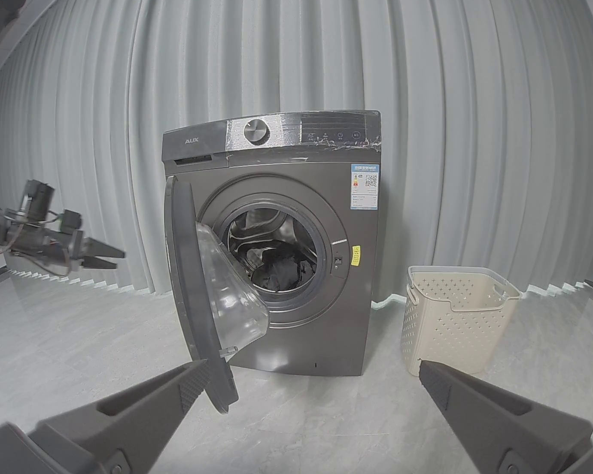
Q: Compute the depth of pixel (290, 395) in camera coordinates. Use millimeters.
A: 642 millimeters.
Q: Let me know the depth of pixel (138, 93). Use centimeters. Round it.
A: 100 centimeters.
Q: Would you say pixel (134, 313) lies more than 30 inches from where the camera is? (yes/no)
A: Yes.
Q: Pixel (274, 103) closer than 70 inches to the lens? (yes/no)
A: Yes.
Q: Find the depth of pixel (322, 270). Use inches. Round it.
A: 23 inches.
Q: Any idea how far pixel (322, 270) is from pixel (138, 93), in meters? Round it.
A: 1.40 meters.
